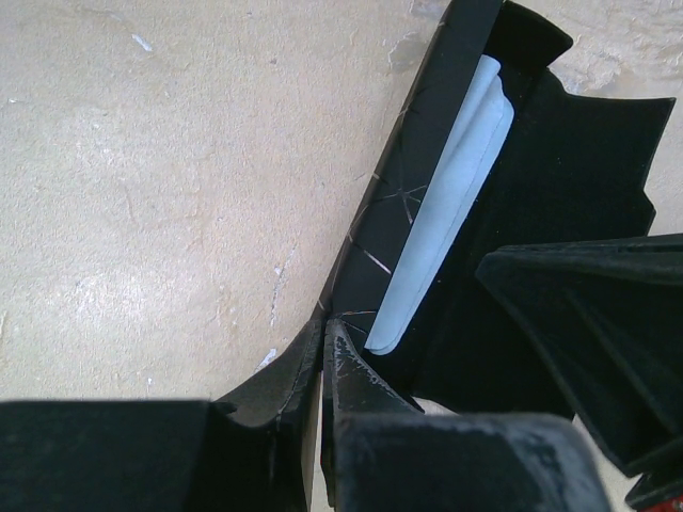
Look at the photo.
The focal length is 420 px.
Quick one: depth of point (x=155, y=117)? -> About 6.7 in
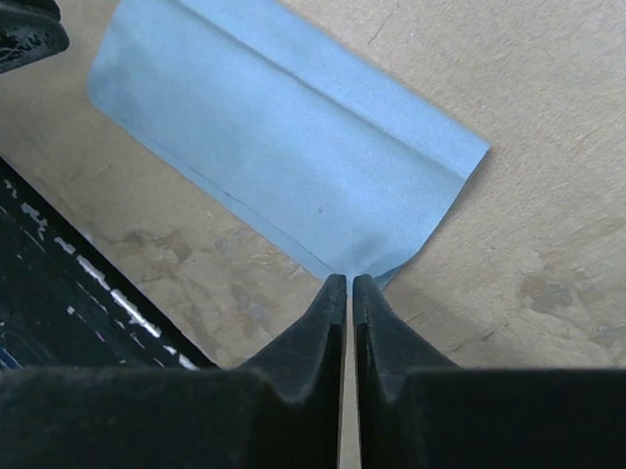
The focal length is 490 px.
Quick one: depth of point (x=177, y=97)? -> About 7.1 in
